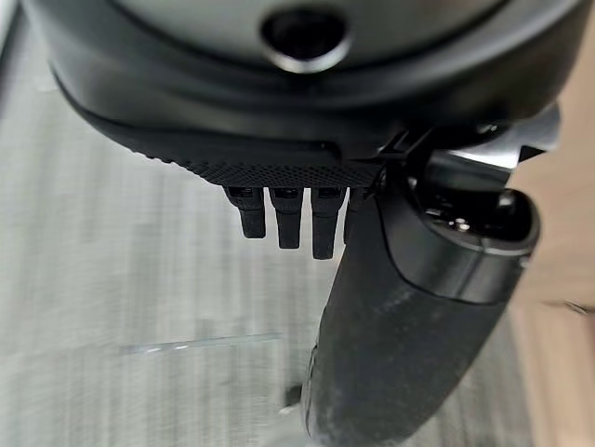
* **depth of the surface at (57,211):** 60.0 centimetres
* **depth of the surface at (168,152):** 6.4 centimetres
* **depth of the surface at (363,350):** 6.6 centimetres
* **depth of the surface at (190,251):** 60.0 centimetres
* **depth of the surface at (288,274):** 60.2 centimetres
